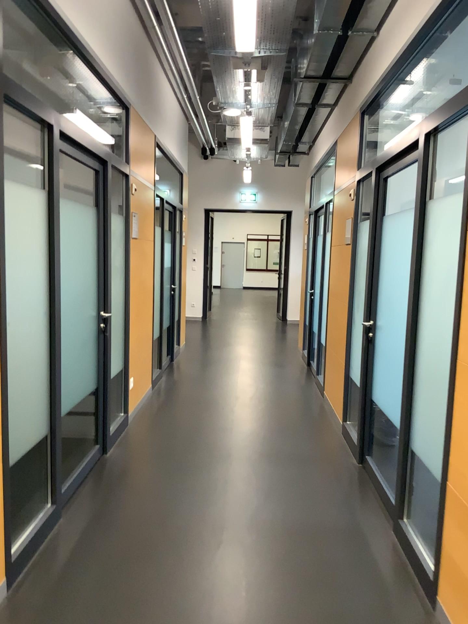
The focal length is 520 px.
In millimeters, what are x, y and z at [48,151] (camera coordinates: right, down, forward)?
(-879, -750, 2453)

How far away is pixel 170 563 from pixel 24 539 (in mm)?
679

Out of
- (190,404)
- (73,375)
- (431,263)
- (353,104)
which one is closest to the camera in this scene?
(431,263)

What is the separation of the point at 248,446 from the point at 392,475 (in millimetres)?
1420

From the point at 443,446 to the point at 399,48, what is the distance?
7.02 feet

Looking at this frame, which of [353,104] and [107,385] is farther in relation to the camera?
[353,104]

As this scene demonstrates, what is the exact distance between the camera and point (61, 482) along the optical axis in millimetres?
2855

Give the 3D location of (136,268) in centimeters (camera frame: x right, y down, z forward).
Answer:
(-84, -36, 444)

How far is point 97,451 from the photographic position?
358cm

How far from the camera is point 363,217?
12.5 feet

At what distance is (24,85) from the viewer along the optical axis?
2.24m

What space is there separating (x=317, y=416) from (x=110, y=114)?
9.98 ft

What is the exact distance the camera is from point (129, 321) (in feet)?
14.4

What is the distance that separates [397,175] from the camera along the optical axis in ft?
10.0

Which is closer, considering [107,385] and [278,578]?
[278,578]

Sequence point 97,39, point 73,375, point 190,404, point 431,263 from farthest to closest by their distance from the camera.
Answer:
point 190,404
point 97,39
point 73,375
point 431,263

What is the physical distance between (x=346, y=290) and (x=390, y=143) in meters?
1.45

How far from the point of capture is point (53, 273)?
2.51m

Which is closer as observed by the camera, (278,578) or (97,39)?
(278,578)

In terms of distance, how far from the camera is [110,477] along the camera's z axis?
3371mm

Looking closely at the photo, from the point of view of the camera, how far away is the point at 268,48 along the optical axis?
4508 millimetres

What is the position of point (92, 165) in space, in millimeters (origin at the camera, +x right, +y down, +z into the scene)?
(-902, -914, 3293)

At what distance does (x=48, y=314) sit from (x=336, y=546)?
6.00 ft
